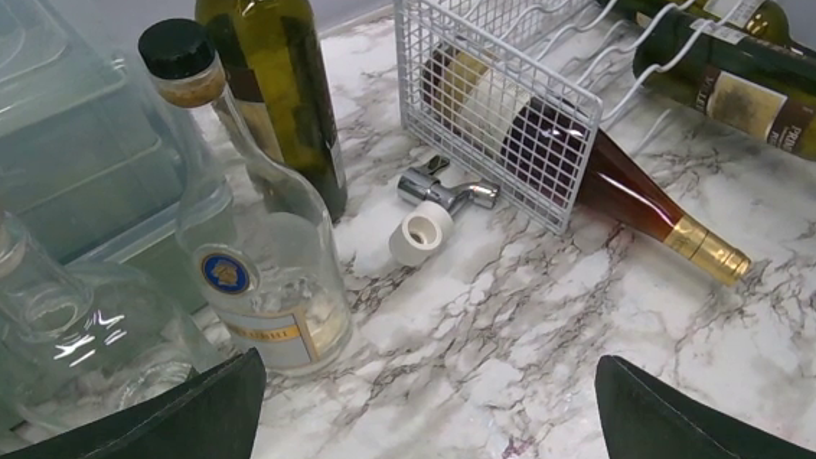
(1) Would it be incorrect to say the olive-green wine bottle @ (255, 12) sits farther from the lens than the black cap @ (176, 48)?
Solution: No.
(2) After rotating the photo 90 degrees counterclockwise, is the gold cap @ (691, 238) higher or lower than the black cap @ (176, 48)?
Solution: Higher.
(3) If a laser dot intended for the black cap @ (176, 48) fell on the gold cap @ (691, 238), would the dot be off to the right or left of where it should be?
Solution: Right.
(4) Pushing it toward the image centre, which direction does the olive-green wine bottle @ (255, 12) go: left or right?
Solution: Right.
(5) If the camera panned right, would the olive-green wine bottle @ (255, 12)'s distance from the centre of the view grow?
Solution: Yes.
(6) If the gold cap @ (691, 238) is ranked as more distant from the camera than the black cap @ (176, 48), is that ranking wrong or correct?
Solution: Correct.
